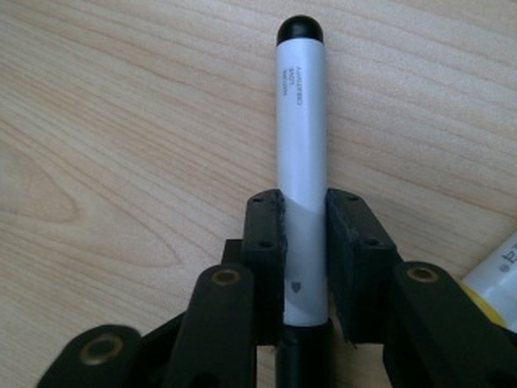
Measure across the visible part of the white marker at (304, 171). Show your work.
Actual size ≈ 1.2 cm
Endpoints: (279, 171), (325, 171)
Size in the image = 325 − 279 = 46 px
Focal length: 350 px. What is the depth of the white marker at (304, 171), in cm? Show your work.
Depth = focal length × actual size ÷ size in the image = 350 × 1.2 ÷ 46 = 9.1 cm
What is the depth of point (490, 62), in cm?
11.0
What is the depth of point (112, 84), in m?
0.12
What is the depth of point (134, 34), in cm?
12.2
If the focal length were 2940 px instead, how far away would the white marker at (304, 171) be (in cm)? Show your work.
Depth = focal length × actual size ÷ size in the image = 2940 × 1.2 ÷ 46 = 76.7 cm
